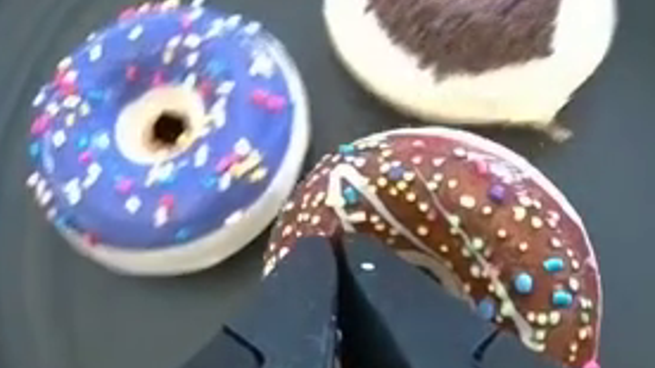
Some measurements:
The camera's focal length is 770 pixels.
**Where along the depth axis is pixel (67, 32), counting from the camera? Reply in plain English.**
Pixel (67, 32) sits 156 mm from the camera.

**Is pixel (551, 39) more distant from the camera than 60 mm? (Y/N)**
Y.

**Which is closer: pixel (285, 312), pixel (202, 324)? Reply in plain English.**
Between pixel (285, 312) and pixel (202, 324), the one that comes first in depth is pixel (285, 312).

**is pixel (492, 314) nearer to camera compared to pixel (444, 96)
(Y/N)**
Y.

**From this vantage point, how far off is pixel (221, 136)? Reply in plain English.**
Judging by eye, pixel (221, 136) is 128 mm from the camera.

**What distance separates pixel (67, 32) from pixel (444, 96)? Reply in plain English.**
The 3D distance between pixel (67, 32) and pixel (444, 96) comes to 80 mm.

